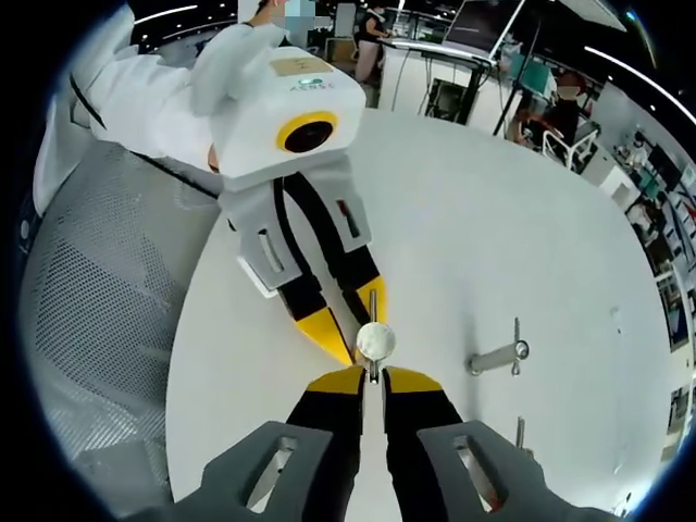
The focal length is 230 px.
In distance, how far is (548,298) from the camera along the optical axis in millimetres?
201

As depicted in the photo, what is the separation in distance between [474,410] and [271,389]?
0.16 metres

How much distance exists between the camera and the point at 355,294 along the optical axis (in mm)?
142

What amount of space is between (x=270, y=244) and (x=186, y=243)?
0.17m

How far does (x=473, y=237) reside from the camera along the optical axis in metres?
0.23

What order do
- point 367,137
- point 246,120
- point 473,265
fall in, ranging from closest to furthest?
point 246,120 → point 473,265 → point 367,137

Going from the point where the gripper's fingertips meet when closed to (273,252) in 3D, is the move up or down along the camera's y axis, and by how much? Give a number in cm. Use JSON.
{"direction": "up", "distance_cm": 6.9}

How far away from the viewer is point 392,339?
114mm

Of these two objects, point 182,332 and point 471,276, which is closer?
point 182,332

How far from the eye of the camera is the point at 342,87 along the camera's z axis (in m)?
0.07

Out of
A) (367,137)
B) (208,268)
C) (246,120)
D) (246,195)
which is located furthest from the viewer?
(367,137)

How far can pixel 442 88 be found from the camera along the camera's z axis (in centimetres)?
172.7

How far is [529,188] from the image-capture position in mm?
315

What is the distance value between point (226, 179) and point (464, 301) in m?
0.20

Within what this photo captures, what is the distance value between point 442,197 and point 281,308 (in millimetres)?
221

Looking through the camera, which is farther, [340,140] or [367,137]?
[367,137]

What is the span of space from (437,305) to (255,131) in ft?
0.60

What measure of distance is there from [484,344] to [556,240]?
22.9 centimetres

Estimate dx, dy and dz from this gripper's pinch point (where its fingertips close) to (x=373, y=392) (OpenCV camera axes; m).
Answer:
(0.004, 0.031, 0.024)

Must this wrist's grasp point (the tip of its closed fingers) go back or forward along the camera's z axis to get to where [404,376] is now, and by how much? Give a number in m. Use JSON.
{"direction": "back", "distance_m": 0.031}

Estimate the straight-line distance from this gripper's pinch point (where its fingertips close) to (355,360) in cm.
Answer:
3.6

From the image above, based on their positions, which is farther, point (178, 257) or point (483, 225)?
point (483, 225)

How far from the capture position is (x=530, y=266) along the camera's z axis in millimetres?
222

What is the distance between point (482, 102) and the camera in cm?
136.7

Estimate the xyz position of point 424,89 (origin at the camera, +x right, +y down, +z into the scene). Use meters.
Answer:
(0.503, -1.422, 1.409)

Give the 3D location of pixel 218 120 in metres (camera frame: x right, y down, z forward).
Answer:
(-0.067, -0.068, 0.075)

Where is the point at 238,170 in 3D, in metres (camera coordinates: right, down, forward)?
(-0.057, -0.044, 0.088)
